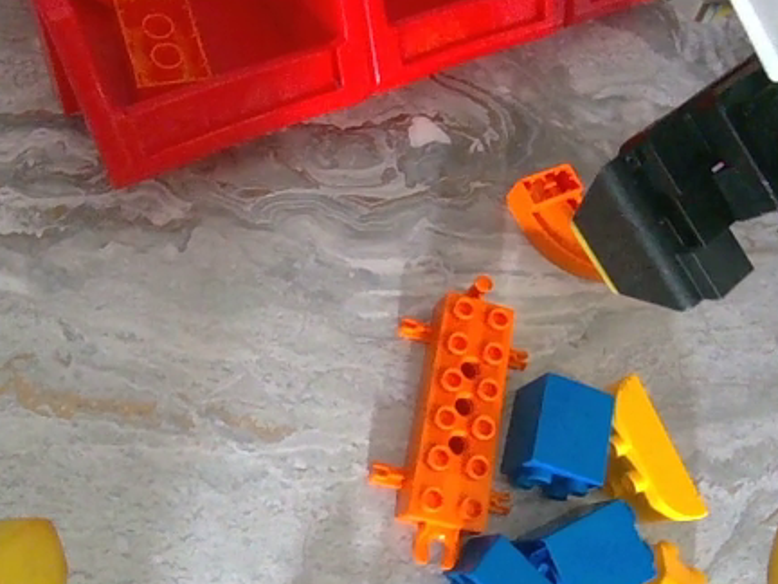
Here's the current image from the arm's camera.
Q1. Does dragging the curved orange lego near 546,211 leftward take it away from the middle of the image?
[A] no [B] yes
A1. A

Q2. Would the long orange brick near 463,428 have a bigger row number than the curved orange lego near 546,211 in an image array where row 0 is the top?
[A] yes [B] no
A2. A

